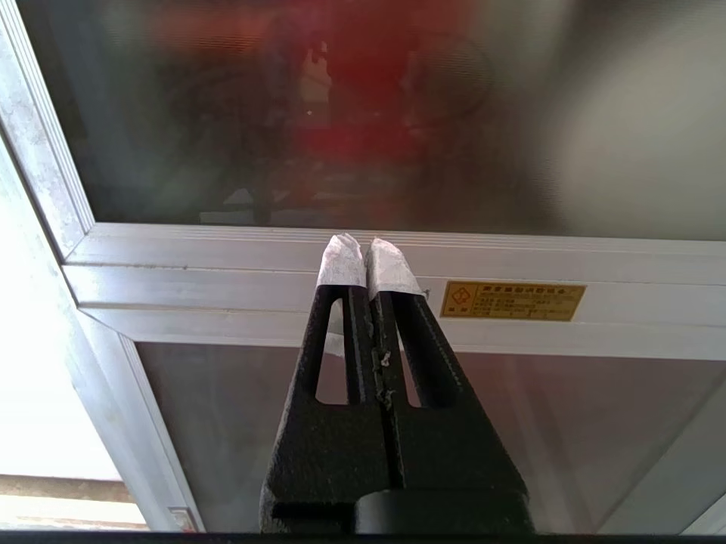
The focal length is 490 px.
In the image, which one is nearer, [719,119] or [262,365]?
[719,119]

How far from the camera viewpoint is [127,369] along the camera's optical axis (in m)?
0.371

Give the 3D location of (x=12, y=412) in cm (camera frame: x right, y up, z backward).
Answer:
(-61.8, -24.9, -79.5)

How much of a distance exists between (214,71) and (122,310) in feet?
0.606

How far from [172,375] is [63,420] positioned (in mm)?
599

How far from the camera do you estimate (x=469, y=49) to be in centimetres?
23.6

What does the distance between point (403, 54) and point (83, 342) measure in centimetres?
30.5

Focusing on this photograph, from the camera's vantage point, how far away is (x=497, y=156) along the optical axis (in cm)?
27.2

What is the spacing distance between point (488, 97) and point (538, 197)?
69mm

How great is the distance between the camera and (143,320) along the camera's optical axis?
336 mm

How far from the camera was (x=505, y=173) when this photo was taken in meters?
0.277

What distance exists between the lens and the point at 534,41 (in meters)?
0.234

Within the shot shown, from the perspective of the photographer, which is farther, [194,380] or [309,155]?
[194,380]

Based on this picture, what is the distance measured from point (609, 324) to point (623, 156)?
0.363 ft

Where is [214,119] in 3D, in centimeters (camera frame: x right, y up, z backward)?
(-8.1, 8.2, -25.5)

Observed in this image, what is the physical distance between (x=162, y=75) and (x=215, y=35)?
0.036m

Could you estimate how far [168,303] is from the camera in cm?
32.7

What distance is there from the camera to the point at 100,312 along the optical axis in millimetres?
331

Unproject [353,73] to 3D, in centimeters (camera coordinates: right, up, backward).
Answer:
(-0.5, 10.0, -24.3)

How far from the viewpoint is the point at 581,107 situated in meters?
0.255

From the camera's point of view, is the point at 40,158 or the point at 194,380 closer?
the point at 40,158
